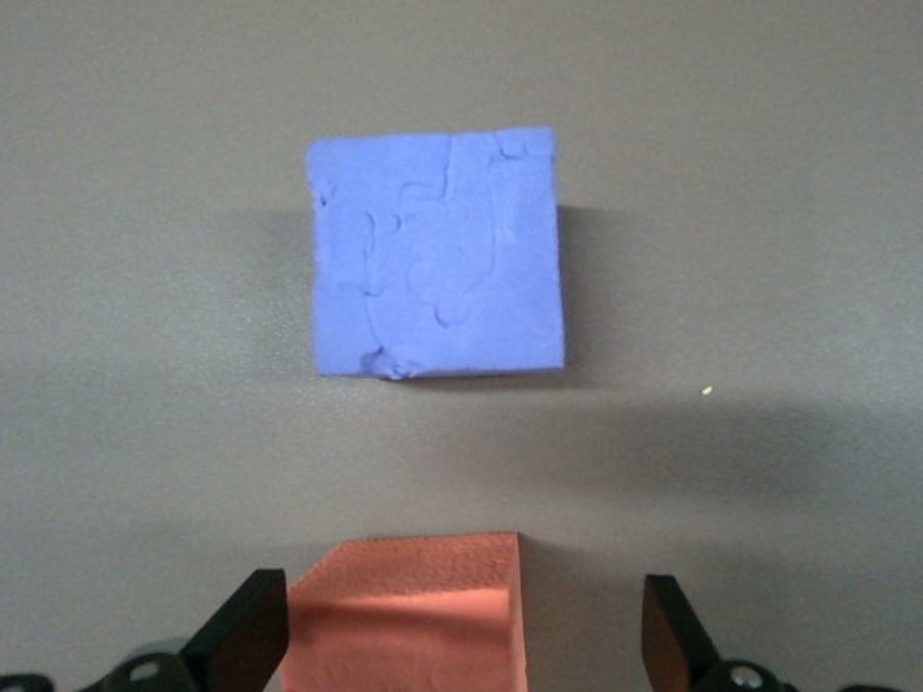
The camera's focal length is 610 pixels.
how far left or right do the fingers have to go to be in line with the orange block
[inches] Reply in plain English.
0.5 inches left.
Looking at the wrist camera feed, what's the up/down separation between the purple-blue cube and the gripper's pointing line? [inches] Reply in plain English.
3.4 inches up.
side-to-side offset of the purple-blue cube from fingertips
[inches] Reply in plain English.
It comes to 0.2 inches left.
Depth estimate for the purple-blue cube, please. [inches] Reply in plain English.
The purple-blue cube sits about 5.8 inches away.
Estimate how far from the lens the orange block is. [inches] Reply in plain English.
5.8 inches or so.
